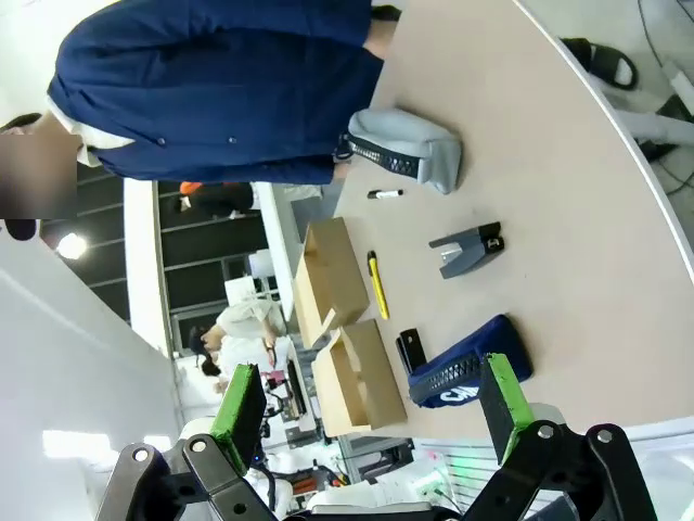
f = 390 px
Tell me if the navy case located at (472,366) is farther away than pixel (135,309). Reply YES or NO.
NO
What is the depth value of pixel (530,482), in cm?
Approx. 7.5 centimetres
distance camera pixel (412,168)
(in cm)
Approx. 45.9 centimetres
